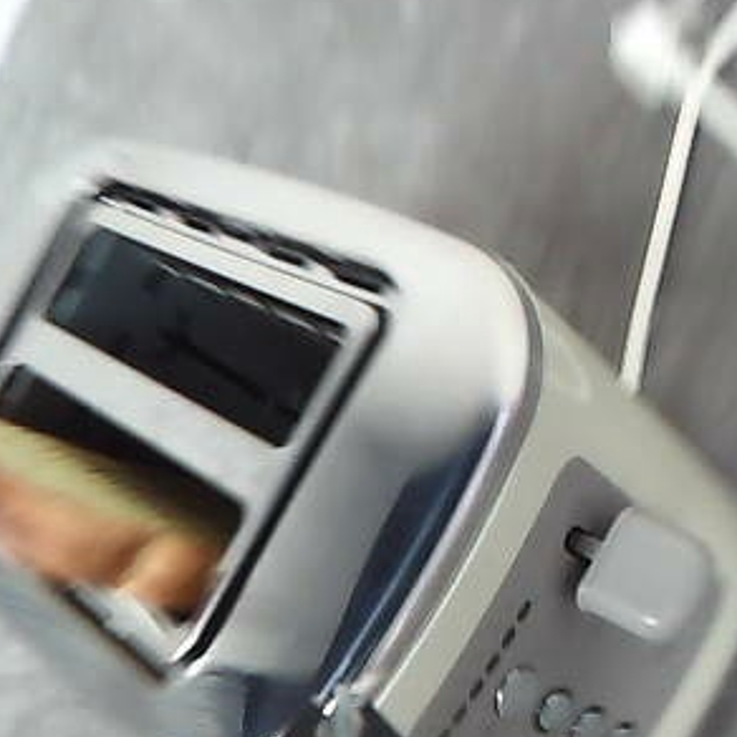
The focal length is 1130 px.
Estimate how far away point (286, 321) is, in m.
0.309
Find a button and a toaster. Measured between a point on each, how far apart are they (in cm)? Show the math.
Button: pixel (644, 584), depth ≈ 26.2 cm
Toaster: pixel (480, 546), depth ≈ 26.0 cm
Gap in the image plane ≈ 3.9 cm
Depth gap = 26.2 − 26.0 = 0.2 cm
Distance = √(gap in the image plane² + depth gap²) = √(3.9² + 0.2²) = 3.9 cm
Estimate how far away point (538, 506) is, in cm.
26.7
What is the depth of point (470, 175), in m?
0.546
